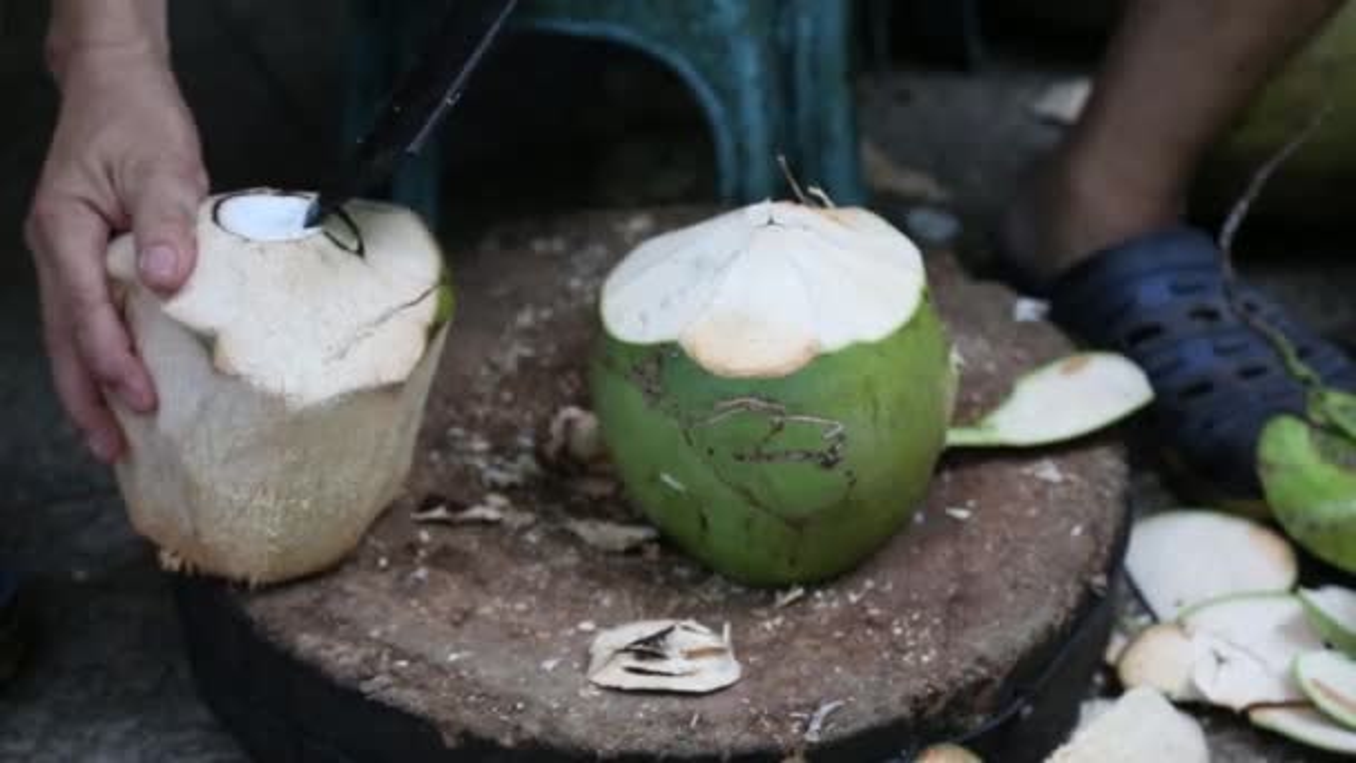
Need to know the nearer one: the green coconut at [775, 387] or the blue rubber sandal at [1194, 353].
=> the green coconut
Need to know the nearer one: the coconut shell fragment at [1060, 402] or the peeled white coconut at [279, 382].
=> the peeled white coconut
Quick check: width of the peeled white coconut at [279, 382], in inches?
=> roughly 6.2 in
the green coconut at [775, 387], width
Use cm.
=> roughly 15.3 cm
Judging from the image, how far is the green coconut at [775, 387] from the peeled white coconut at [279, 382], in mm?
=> roughly 193 mm
